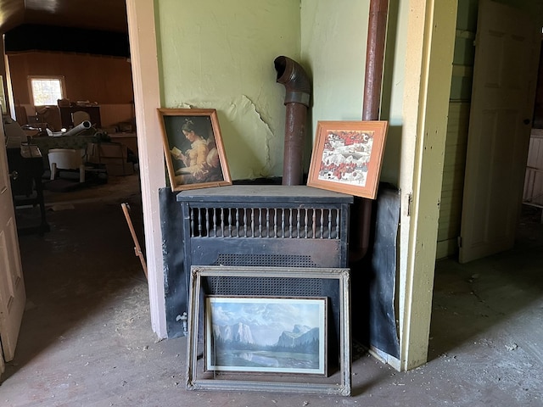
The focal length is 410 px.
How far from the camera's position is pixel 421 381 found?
1896 mm

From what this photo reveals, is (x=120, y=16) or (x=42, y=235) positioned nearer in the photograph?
(x=42, y=235)

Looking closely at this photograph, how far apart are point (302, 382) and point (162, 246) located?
3.13 ft

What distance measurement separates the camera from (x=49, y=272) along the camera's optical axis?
320cm

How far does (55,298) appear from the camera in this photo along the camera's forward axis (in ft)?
9.06

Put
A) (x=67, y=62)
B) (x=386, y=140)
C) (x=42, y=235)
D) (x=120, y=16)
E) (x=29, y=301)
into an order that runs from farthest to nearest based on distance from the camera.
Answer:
(x=67, y=62) > (x=120, y=16) > (x=42, y=235) > (x=29, y=301) > (x=386, y=140)

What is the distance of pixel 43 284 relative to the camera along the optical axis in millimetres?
2984

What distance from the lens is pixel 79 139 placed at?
667 cm

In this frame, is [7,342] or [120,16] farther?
[120,16]

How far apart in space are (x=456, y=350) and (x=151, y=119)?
1.94 metres

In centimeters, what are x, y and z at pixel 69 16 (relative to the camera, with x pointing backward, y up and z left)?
(-810, 366, 394)

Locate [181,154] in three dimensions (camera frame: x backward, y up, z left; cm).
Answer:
(-206, 24, 45)

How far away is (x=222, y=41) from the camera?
2123 millimetres

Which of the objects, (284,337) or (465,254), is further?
(465,254)

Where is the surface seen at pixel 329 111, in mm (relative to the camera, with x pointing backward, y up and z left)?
(-2234, 497, -313)

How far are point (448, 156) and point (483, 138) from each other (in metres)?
0.30

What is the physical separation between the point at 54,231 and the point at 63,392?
2730mm

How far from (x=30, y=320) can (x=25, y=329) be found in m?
0.11

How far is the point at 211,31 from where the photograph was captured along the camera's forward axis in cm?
208

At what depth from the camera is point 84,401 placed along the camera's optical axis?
5.83 ft

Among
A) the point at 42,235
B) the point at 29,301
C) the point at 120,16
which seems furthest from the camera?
the point at 120,16

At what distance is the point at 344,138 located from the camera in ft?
6.41

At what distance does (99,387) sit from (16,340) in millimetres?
700
